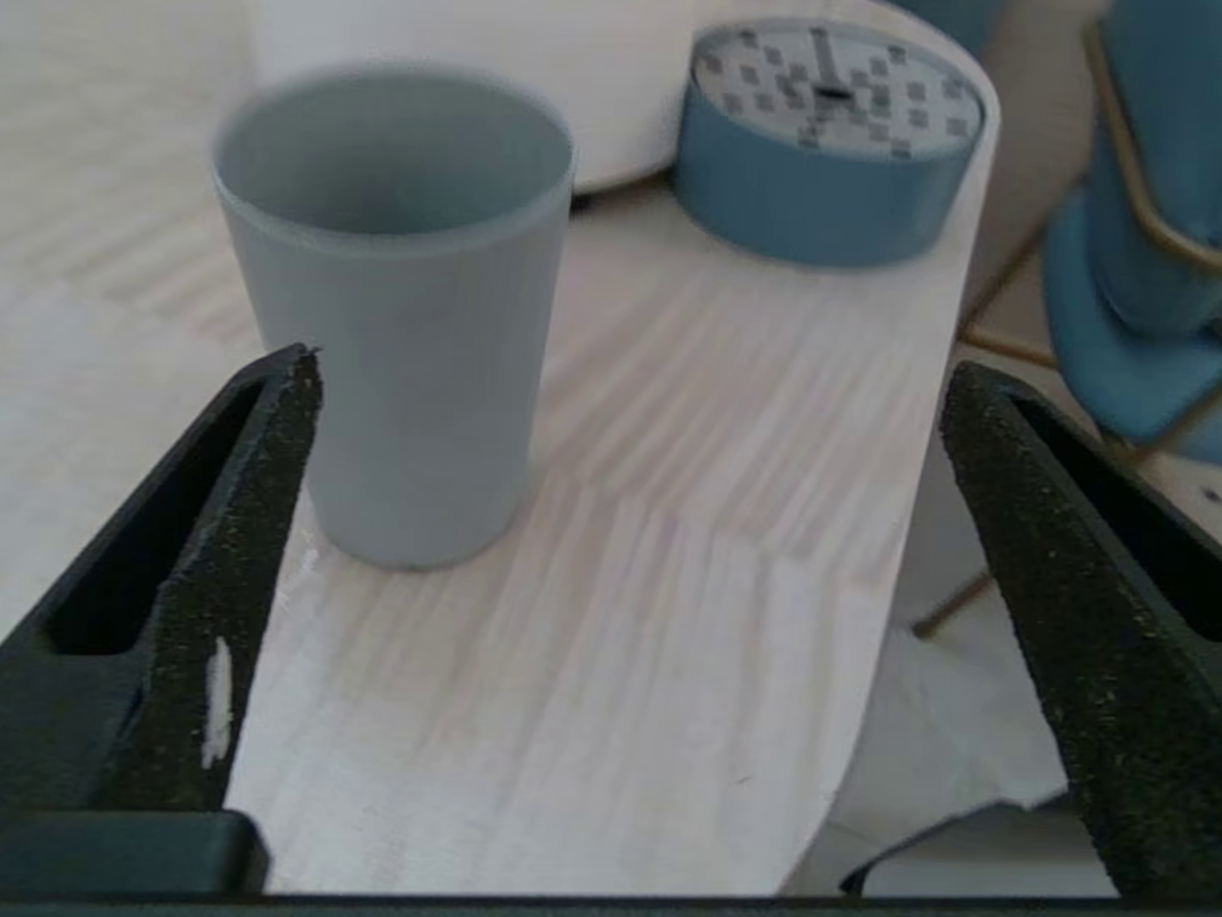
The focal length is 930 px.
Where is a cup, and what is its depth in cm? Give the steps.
Pixel: (389, 163)
Edge pixels: (365, 65), (501, 532)
Apparent size = sqrt((501 - 365)**2 + (532 - 65)**2) = 486 px
Physical size ~ 13.2 cm
Depth = focal length * physical size / apparent size = 930 * 13.2 / 486 = 25.3 cm
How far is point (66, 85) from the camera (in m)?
0.497
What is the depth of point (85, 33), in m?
0.539
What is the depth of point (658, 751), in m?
0.233
